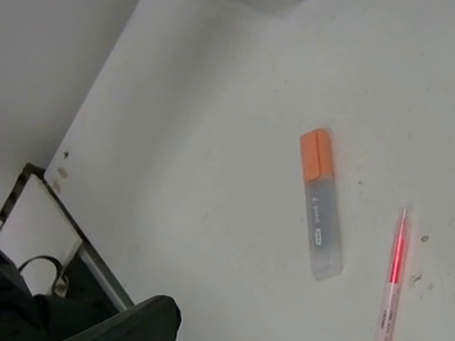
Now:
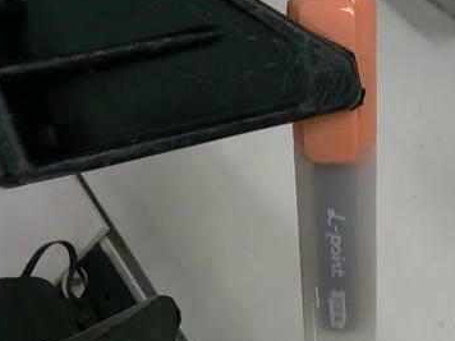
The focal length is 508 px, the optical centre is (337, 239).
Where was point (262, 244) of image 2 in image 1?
[179, 210]
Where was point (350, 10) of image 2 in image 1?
moved
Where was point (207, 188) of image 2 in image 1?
[142, 185]
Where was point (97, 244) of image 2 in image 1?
[77, 256]
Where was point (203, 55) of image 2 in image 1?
moved
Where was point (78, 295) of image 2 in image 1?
[62, 296]
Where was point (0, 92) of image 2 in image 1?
moved
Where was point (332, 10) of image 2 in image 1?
moved
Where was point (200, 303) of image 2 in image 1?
[141, 273]
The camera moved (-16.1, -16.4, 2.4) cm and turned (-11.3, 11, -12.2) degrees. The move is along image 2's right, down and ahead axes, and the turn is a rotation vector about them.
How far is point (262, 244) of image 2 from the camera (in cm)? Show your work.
Match in image 1: (179, 210)
Lens distortion: small
With the camera's turn undone = (179, 210) rotated by (11.3, -11, 12.2) degrees = (78, 52)
Parallax in y = 52 - 244 = -192 px
Pixels from centre = 52 - 239 = -187 px
Depth = (focal length × move down - pixels from centre × move ahead) / parallax = (508 × (-16.4) - (-187) × 2.4) / (-192) = (-8331.2 - (-448.8)) / (-192) = -7882.4 / (-192) = 41.1 cm
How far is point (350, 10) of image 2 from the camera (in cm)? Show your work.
Match in image 1: it moved, so can't triangulate
Estimated depth ≈ 12.8 cm
